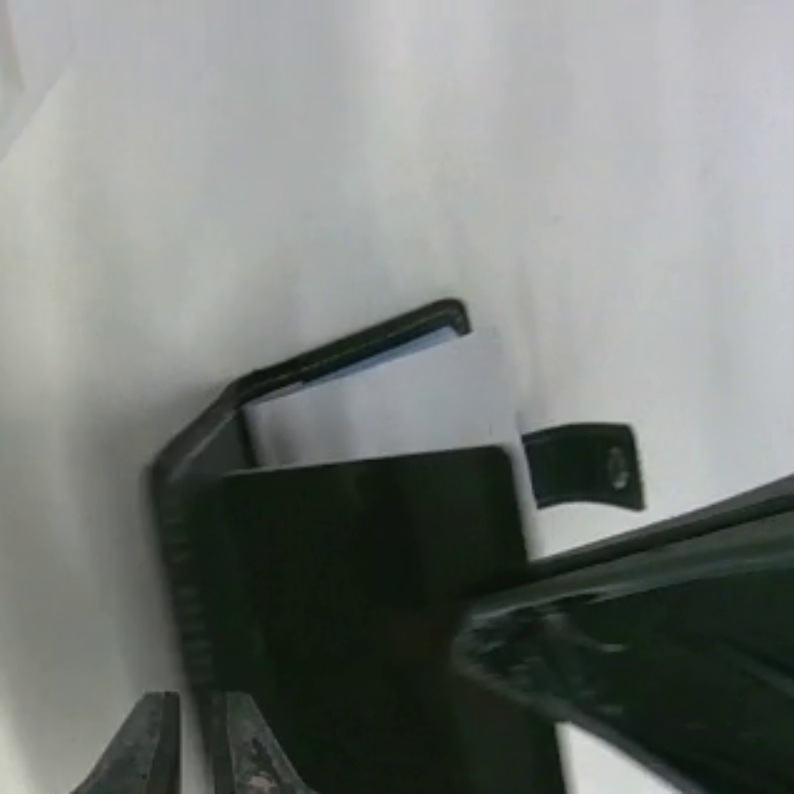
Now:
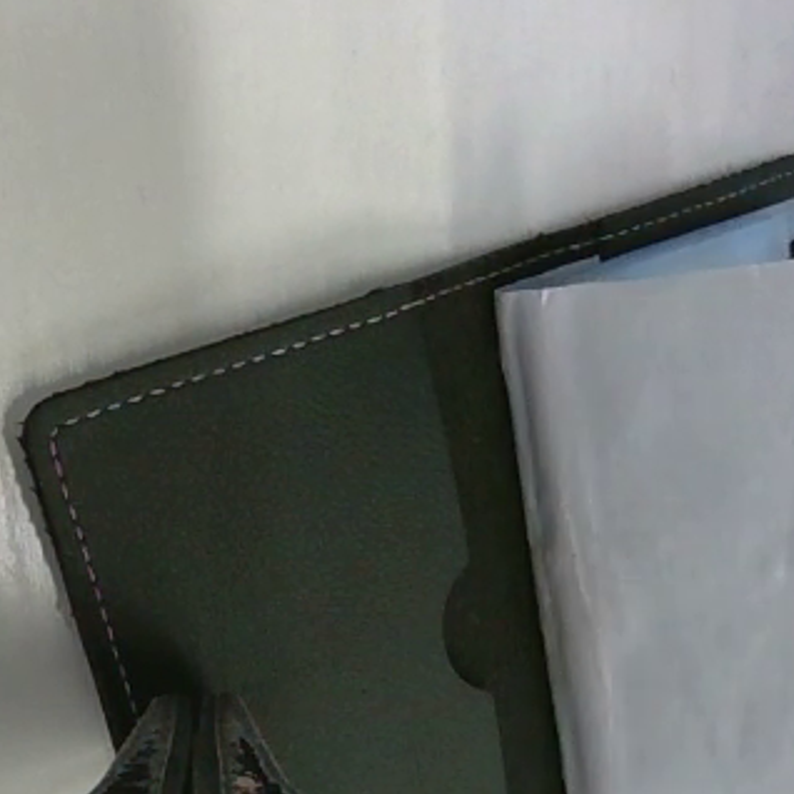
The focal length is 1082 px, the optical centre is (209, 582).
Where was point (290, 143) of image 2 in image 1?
[158, 290]
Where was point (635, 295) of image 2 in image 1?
[386, 386]
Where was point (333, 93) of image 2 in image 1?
[185, 259]
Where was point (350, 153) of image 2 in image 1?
[198, 297]
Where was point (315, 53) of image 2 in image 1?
[173, 235]
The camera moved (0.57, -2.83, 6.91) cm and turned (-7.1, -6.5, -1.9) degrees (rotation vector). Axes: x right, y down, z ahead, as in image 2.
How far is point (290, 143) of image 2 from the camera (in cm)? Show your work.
In image 1: (158, 290)
Lens distortion: small
Without the rotation = (158, 290) rotated by (7.1, 6.5, 1.9) degrees = (294, 140)
Parallax in x = 294 - 290 = 4 px, too small to triangulate
Estimated depth ~ 14.6 cm
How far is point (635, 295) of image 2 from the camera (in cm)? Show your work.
In image 1: (386, 386)
Lens distortion: small
Without the rotation = (386, 386) rotated by (7.1, 6.5, 1.9) degrees = (532, 245)
Parallax in x = 532 - 635 = -103 px
Pixels from centre = 532 - 209 = 323 px
Depth = (focal length * move right - pixels from centre * move ahead) / parallax = (1082 * 0.57 - 323 * 6.91) / (-103) = (616.74 - 2231.93) / (-103) = -1615.19 / (-103) = 15.7 cm
